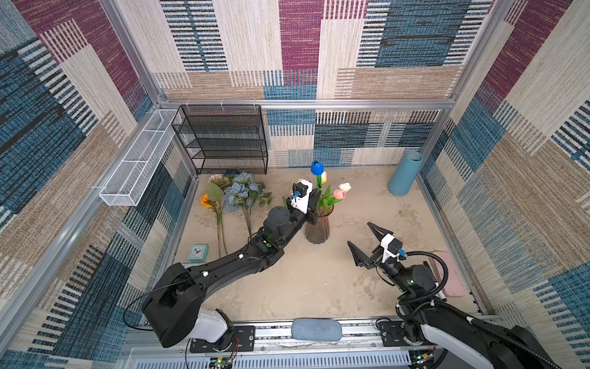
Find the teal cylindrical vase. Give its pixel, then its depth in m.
(403, 180), 1.058 m
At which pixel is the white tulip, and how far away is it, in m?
(345, 186), 0.839 m
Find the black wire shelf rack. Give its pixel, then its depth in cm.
(214, 137), 112.3 cm
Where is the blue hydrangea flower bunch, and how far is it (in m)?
(242, 191), 1.005 m
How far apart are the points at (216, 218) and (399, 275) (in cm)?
73.8
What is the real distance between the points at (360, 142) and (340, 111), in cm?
21.9
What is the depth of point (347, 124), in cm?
109.0
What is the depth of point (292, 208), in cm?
68.3
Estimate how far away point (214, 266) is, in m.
0.498
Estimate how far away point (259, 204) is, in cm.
109.1
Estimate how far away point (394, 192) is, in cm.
113.4
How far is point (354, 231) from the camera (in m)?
1.009
